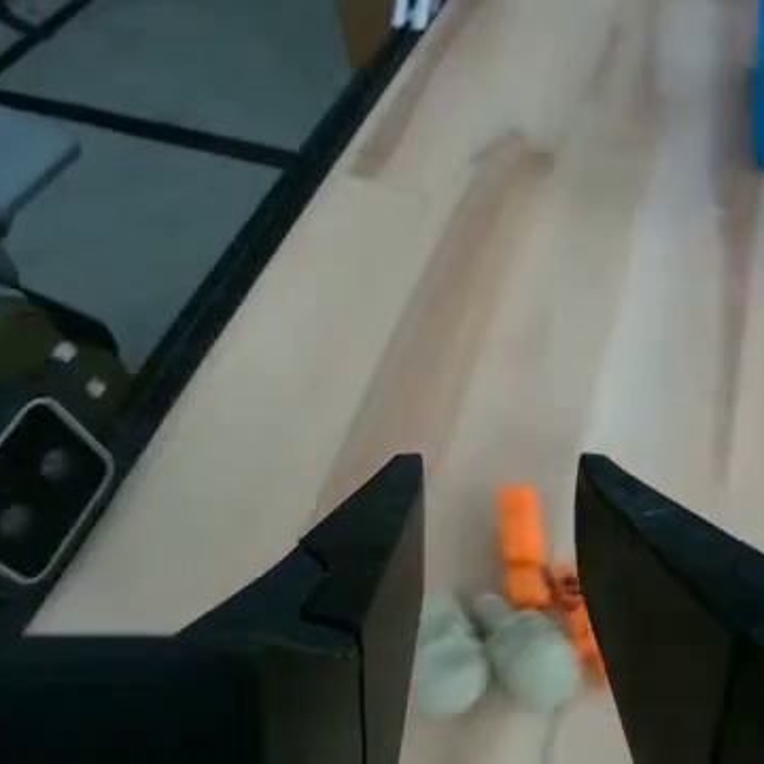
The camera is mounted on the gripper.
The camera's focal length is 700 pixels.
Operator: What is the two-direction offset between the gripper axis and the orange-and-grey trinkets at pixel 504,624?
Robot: 0.4 cm right and 7.0 cm down.
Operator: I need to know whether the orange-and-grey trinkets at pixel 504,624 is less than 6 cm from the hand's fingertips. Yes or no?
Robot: No.
